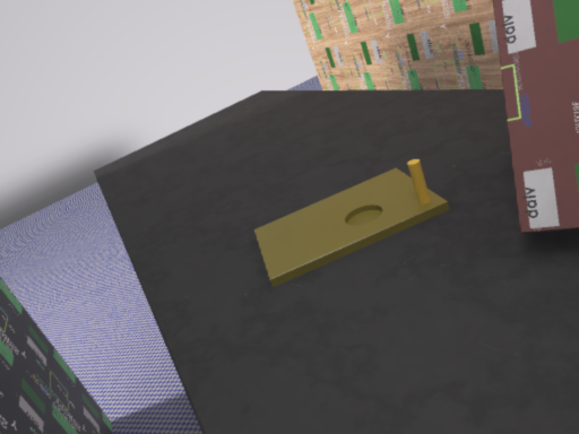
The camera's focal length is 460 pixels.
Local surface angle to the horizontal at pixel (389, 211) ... 0°
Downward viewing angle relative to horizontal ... 24°
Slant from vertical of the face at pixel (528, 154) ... 34°
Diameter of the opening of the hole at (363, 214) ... 4 cm
